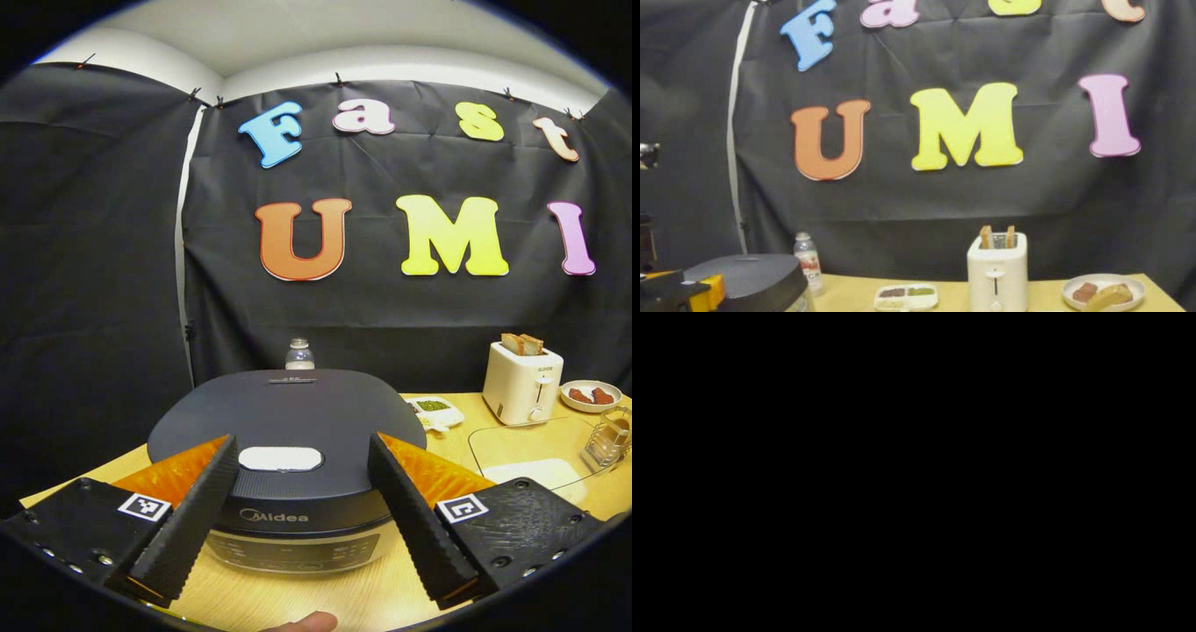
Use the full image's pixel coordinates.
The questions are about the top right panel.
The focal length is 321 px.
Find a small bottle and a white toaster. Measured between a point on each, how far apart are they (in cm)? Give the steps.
Small bottle: at (808, 262), depth ≈ 78.0 cm
White toaster: at (995, 288), depth ≈ 65.1 cm
Difference across the image ≈ 48.3 cm
Depth difference = 78.0 - 65.1 = 12.9 cm
Straight-line distance = √(difference across the image² + depth difference²) = √(48.3² + 12.9²) = 50.0 cm
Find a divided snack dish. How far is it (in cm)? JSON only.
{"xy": [904, 297], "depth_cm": 77.4}
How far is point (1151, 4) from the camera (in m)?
0.834
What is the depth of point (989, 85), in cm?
101.4
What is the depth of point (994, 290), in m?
0.652
